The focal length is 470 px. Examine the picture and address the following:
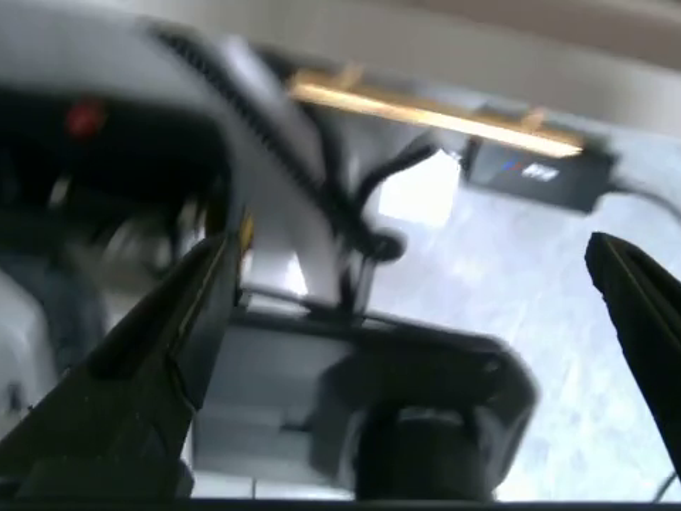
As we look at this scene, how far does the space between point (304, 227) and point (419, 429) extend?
0.899 feet

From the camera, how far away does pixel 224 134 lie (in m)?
0.46

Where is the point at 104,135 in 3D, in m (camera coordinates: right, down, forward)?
(-0.235, -0.120, 0.483)

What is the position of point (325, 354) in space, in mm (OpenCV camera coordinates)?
(-9, 61, 289)

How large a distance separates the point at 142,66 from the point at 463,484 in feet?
1.41

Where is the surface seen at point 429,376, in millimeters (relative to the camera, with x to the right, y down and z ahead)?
(55, 75, 282)

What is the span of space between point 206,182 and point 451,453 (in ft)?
1.19

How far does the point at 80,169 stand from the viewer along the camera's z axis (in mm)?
517

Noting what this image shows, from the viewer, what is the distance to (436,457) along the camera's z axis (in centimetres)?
25.7

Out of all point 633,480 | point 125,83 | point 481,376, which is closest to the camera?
point 481,376

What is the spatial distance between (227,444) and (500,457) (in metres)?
0.19

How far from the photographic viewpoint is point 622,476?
104.1 centimetres

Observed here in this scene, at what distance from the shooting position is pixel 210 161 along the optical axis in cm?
47.8

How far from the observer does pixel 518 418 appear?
284mm

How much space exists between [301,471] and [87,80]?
40.3cm

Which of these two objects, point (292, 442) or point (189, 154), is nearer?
point (292, 442)

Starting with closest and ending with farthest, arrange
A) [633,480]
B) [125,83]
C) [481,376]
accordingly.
[481,376] → [125,83] → [633,480]

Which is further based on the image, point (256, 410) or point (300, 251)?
point (300, 251)

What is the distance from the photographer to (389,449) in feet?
0.89

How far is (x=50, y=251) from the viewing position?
0.31 metres

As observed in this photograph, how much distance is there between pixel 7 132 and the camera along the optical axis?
1.619 ft

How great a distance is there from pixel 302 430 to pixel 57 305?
0.588ft

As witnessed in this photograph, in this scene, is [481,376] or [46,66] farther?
[46,66]
